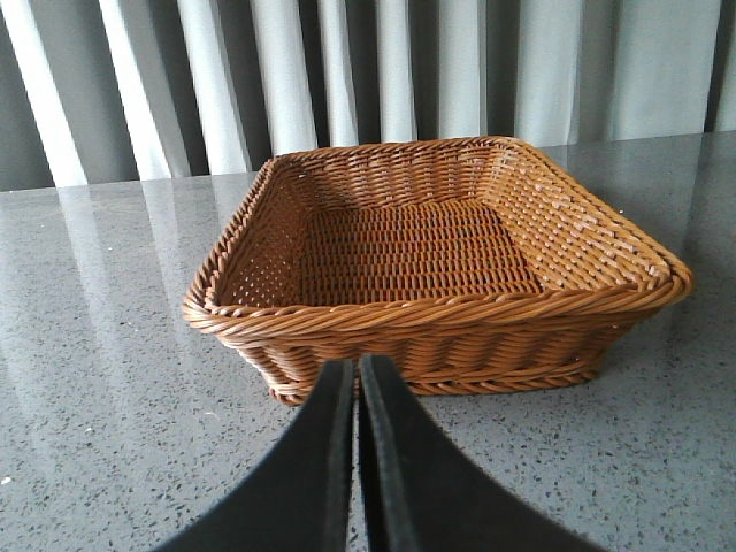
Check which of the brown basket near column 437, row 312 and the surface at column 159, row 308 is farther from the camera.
the surface at column 159, row 308

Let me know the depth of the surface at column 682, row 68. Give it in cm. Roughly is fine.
about 74 centimetres

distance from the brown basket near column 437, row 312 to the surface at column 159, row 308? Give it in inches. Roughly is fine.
about 10 inches

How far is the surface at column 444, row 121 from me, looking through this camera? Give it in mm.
about 766 millimetres

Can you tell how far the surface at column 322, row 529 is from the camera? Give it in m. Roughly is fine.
about 0.06 metres

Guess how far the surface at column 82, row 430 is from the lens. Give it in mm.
about 294 millimetres

